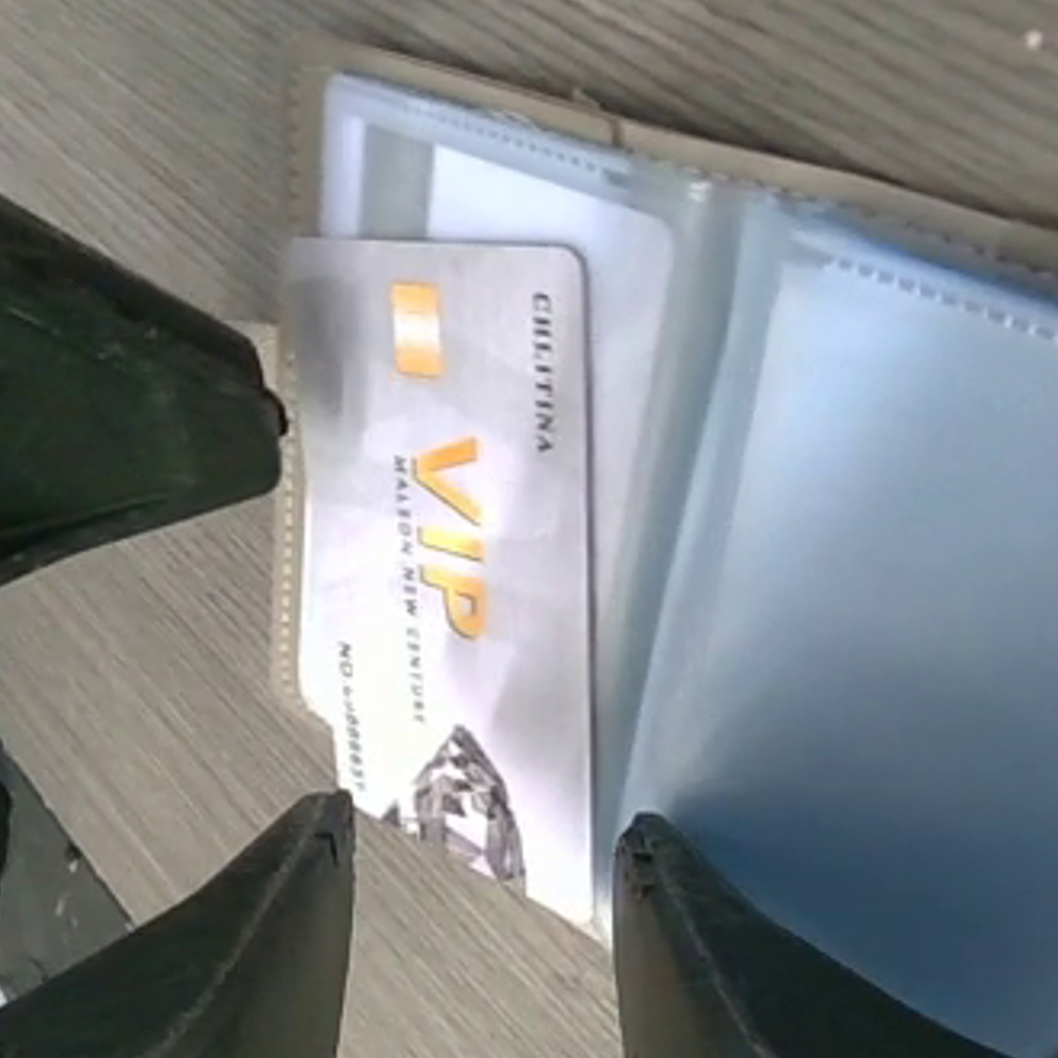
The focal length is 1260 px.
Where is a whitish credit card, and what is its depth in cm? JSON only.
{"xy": [437, 357], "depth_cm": 15.2}
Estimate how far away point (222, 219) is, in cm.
19.5
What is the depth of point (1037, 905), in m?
0.115
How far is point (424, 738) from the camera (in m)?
0.178
